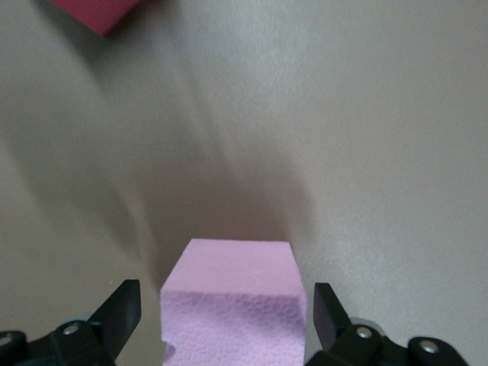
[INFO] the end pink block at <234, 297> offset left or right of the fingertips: Right: 0.006 metres.
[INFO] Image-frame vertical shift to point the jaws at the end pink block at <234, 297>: Up.
